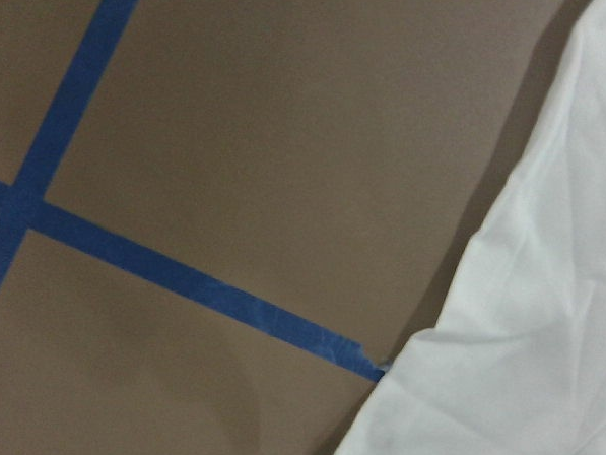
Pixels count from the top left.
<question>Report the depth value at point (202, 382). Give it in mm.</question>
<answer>160</answer>
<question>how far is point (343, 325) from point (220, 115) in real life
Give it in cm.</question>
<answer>8.3</answer>
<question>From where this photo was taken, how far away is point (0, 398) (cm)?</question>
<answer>15.3</answer>
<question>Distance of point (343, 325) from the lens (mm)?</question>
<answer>165</answer>
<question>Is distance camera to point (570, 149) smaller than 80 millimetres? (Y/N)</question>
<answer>N</answer>
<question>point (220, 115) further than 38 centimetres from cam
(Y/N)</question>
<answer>N</answer>
